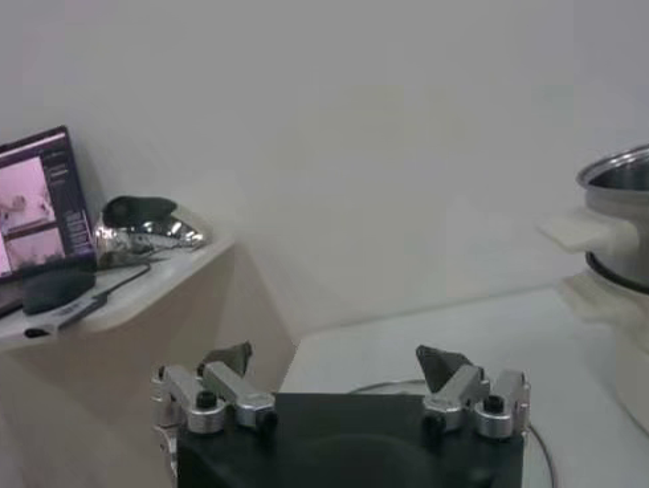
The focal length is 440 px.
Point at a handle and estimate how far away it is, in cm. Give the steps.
Position in the image: (582, 231)
Opposite edges: (538, 227), (638, 235)
Apparent size = √((638 - 538)² + (235 - 227)²) = 100 px
Real size ≈ 7.7 cm
Depth = focal length × real size / apparent size = 440 × 7.7 / 100 = 33.9 cm
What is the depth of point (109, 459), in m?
0.962
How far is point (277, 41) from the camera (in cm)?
69.6
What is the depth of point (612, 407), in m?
0.414
